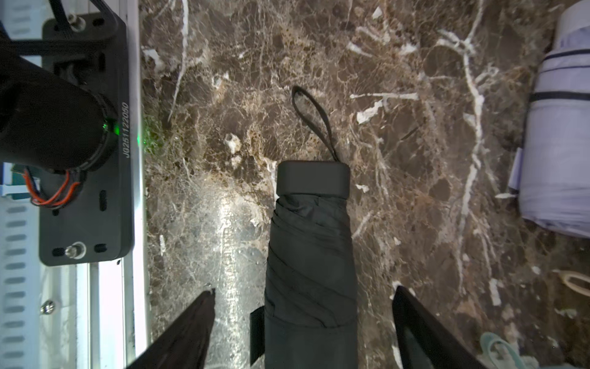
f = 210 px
<question>Please give distance of the surface at column 140, row 138 from the surface at column 298, row 232. Answer in millimeters.</question>
<answer>158 millimeters.</answer>
<question>So how far away from us is the surface at column 406, row 101 in this picture? Answer in millimeters.</question>
<answer>173 millimeters.</answer>
<question>what is distance of the surface at column 474, row 196 to the camera
Answer in millimeters.</question>
<answer>165 millimeters.</answer>
<question>For this image, determine the depth of the surface at column 121, row 198. Answer in millimeters.</question>
<answer>166 millimeters.</answer>
